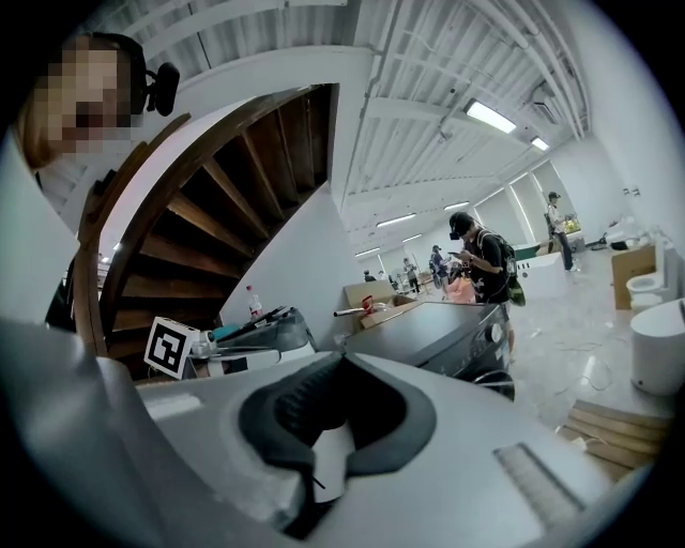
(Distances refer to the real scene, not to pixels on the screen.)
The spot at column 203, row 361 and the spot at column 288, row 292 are 1.7 metres apart.
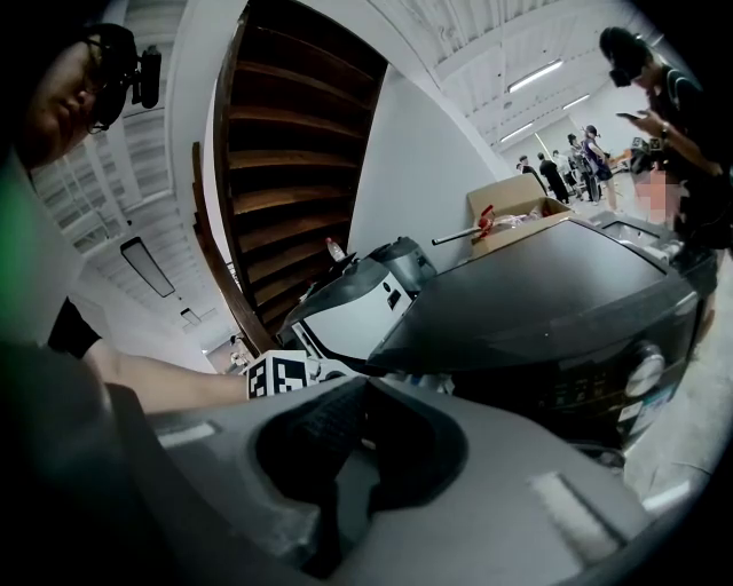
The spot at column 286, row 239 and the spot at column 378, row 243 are 1.0 metres apart.
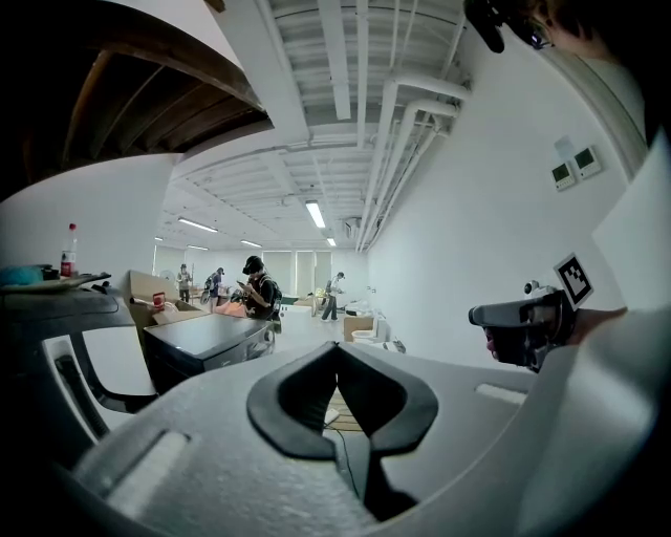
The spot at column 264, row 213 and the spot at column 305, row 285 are 2.5 metres apart.
